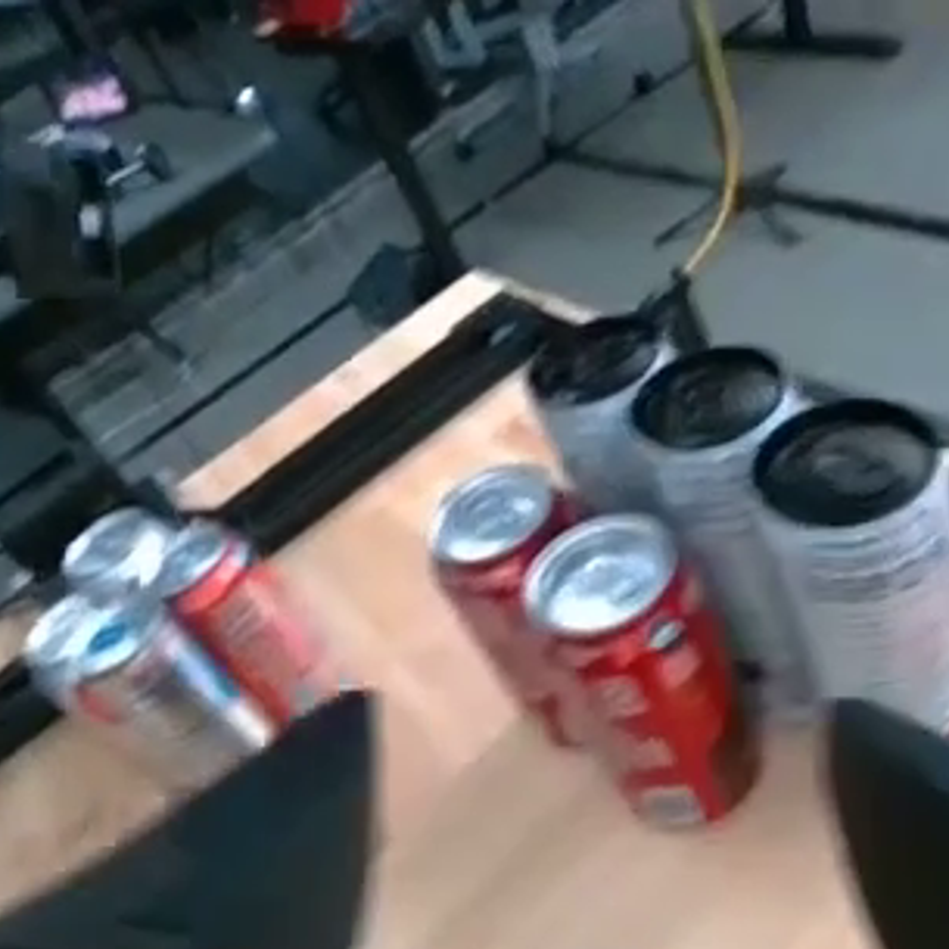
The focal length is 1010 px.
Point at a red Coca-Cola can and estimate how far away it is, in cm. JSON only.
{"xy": [614, 595], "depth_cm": 34.2}
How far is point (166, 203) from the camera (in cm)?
102.3
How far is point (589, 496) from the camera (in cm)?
39.7
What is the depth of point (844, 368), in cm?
206.9
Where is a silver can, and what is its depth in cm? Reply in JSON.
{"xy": [857, 471], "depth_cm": 29.4}
